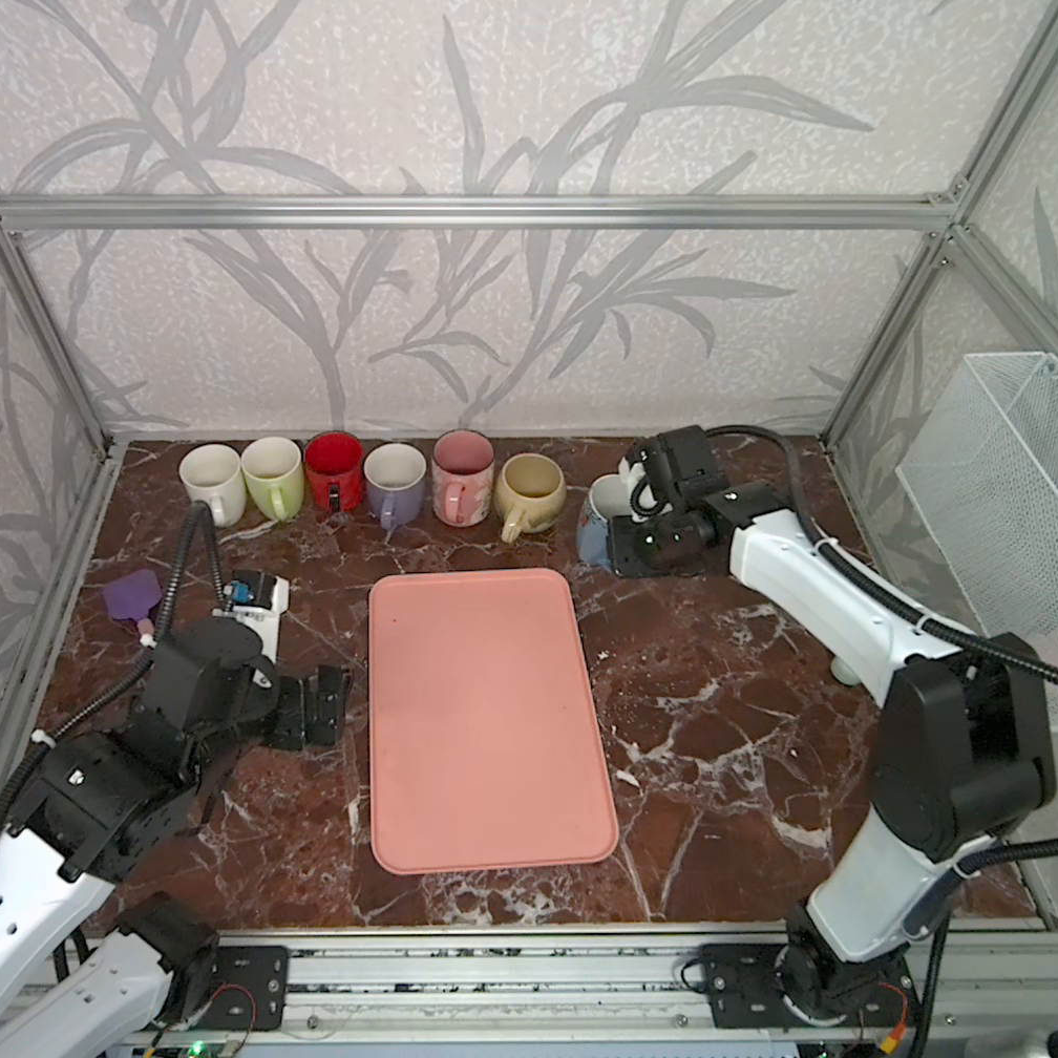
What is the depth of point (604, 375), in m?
1.21
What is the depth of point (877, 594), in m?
0.54
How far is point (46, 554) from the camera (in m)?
1.13
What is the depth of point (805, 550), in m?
0.59
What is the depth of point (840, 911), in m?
0.63
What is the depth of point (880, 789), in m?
0.52
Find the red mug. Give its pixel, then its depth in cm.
(335, 461), 109.8 cm
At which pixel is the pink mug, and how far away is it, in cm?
(462, 471), 103.1 cm
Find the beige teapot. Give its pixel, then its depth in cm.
(529, 487), 110.8 cm
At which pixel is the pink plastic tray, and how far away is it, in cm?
(482, 715), 93.2 cm
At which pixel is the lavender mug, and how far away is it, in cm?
(396, 473), 112.3 cm
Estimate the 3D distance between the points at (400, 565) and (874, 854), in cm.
65.9
